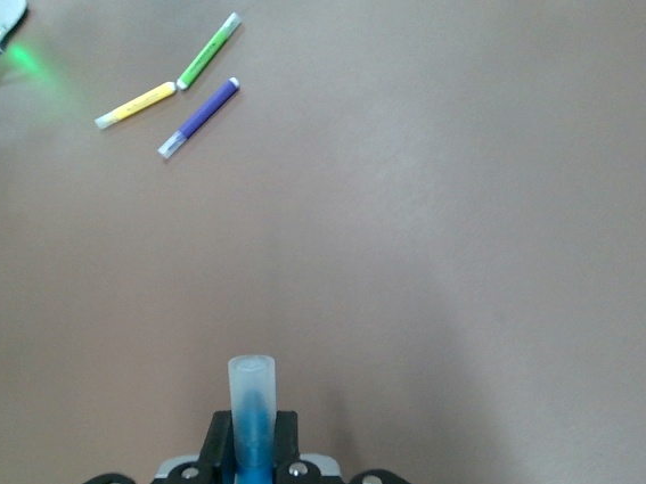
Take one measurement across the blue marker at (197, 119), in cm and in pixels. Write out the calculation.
Real size ≈ 13.3 cm
Opposite edges: (162, 155), (238, 79)
Size in pixels = √((238 - 162)² + (155 - 79)²) = 107 px
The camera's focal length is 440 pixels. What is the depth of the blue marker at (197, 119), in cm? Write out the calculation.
Depth = focal length · real size / size in pixels = 440 · 13.3 / 107 = 54.7 cm
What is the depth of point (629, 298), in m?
0.291
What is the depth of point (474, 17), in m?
0.450
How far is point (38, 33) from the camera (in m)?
0.910
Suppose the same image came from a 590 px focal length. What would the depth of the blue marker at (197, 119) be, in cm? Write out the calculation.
Depth = focal length · real size / size in pixels = 590 · 13.3 / 107 = 73.3 cm
